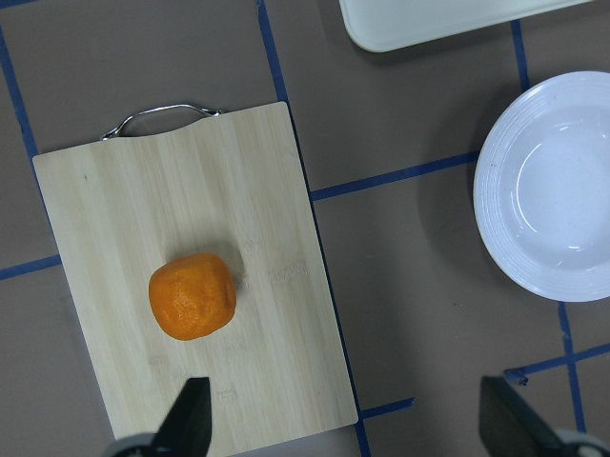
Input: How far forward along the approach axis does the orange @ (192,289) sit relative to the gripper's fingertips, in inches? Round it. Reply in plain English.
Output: Along where the gripper points, the separation between its tips and the orange @ (192,289) is 8 inches.
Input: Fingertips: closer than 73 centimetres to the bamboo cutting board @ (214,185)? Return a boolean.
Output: True
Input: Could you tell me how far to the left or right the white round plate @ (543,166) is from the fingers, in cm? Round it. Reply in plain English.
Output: The left/right displacement of the white round plate @ (543,166) relative to the tool tip is 22 centimetres to the right.
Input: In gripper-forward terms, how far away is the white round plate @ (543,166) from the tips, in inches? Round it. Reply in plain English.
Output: Measured along the approach axis, the fingertips are short of the white round plate @ (543,166) by 12 inches.
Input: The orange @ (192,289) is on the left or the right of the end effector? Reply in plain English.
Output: With the gripper as reference, the orange @ (192,289) sits to the left.
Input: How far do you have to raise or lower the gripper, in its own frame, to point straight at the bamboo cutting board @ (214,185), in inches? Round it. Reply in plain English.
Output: For the arm to point straight at the bamboo cutting board @ (214,185), its up/down shift in the gripper's own frame is 3 inches up.
